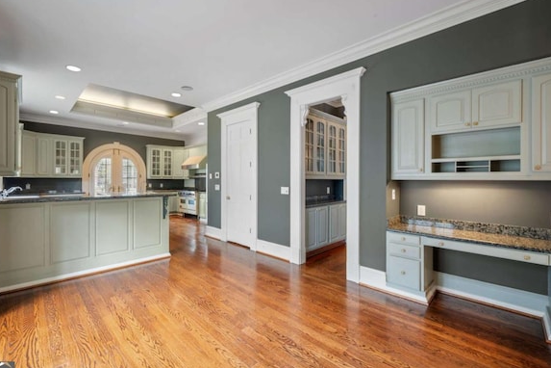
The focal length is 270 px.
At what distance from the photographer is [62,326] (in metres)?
2.29

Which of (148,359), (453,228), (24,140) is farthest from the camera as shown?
(24,140)

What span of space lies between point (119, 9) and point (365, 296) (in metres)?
3.92

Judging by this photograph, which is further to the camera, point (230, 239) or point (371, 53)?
point (230, 239)

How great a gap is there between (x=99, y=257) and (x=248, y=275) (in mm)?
2083

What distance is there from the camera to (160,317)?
2491mm

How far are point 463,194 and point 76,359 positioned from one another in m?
3.87

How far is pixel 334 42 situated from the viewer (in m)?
3.20

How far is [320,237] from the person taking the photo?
15.1 ft

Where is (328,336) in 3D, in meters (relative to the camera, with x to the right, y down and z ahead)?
(0.43, 1.27, 2.27)

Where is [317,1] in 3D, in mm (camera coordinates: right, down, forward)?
(391, -1706, 2456)

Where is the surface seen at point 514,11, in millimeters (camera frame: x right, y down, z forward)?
(2115, -1532, 2419)

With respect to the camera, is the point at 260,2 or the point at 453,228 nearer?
the point at 260,2

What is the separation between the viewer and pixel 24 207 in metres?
2.99

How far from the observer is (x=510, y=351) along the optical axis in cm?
215

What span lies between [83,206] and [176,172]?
590 cm

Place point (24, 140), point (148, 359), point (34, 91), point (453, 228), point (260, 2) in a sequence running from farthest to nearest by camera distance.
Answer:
point (24, 140) → point (34, 91) → point (453, 228) → point (260, 2) → point (148, 359)

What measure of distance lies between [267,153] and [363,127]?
5.71 ft

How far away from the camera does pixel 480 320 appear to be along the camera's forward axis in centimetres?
257

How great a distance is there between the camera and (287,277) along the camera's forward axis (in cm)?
355

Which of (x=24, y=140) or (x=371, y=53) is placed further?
(x=24, y=140)

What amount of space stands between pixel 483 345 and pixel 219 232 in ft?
14.3

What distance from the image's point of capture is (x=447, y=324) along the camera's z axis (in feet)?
8.21
